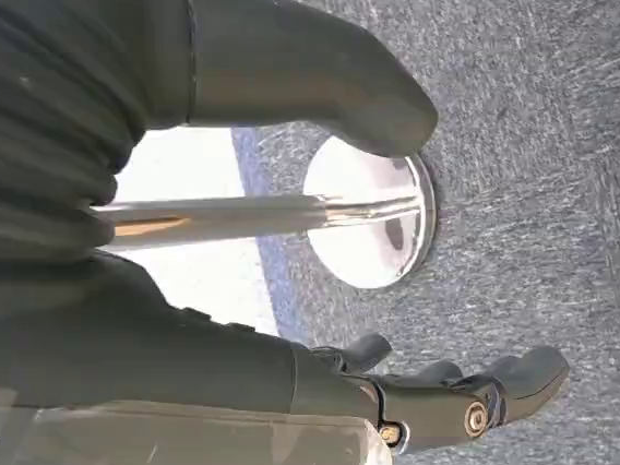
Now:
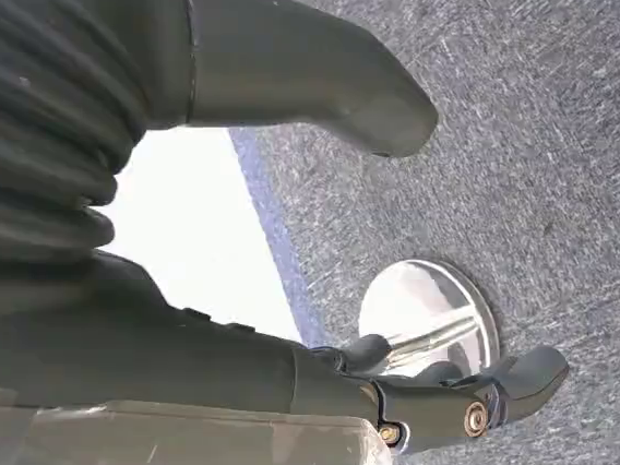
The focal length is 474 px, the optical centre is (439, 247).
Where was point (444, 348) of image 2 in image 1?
[383, 221]
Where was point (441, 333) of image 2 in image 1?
[382, 206]
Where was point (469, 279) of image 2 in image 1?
[419, 156]
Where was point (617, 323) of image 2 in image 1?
[546, 214]
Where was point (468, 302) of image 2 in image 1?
[415, 182]
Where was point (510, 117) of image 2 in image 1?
out of view
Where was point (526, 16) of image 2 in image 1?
out of view
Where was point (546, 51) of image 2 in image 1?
out of view
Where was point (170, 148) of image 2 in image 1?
out of view
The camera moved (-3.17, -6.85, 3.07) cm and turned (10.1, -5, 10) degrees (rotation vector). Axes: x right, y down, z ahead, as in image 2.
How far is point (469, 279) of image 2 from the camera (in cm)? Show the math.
Match in image 1: (419, 156)
Lens distortion: small
Without the rotation = (419, 156) rotated by (-10.1, 5, -10) degrees = (452, 241)
Shift in y = 241 − 279 = -38 px
Pixels from centre = 241 − 247 = -6 px
Depth = (focal length × move down − pixels from centre × move ahead) / shift = (474 × (-6.85) − (-6) × 3.07) / (-38) = (-3246.9 − (-18.42)) / (-38) = -3228.48 / (-38) = 85.0 cm
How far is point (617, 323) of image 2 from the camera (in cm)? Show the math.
Match in image 1: (546, 214)
Lens distortion: small
Without the rotation = (546, 214) rotated by (-10.1, 5, -10) degrees = (590, 275)
Shift in y = 275 − 323 = -48 px
Pixels from centre = 275 − 247 = 28 px
Depth = (focal length × move down − pixels from centre × move ahead) / shift = (474 × (-6.85) − 28 × 3.07) / (-48) = (-3246.9 − 85.96) / (-48) = -3332.86 / (-48) = 69.4 cm
